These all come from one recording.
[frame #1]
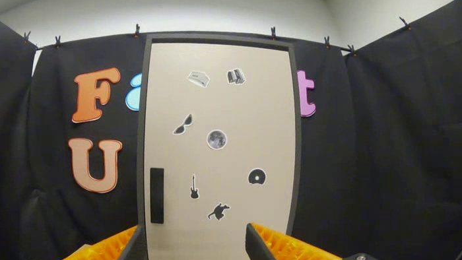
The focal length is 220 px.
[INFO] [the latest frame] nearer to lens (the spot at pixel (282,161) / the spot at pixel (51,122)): the spot at pixel (282,161)
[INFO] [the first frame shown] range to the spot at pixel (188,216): 434 millimeters
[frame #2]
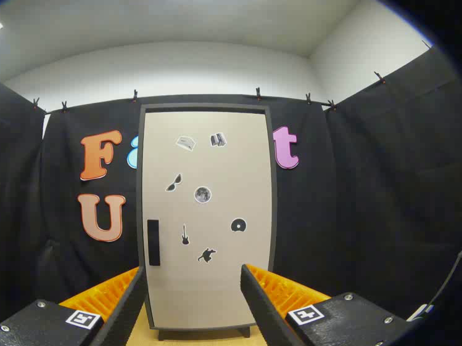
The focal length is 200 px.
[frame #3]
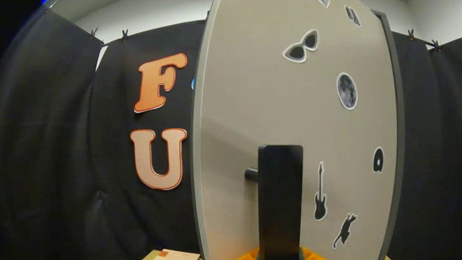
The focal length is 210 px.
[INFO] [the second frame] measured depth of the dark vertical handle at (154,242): 444 millimeters
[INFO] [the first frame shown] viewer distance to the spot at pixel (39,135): 796 millimeters
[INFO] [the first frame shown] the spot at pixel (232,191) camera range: 459 millimeters
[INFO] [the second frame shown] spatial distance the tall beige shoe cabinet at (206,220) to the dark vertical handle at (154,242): 146 millimeters
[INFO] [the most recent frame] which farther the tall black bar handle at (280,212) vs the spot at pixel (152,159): the spot at pixel (152,159)
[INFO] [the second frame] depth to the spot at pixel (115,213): 899 millimeters
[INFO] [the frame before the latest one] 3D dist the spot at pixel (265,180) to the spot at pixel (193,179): 190 millimeters
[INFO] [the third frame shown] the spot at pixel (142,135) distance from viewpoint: 846 millimeters
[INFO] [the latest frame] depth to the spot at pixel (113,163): 892 millimeters
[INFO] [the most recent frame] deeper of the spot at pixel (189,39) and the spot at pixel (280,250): the spot at pixel (189,39)
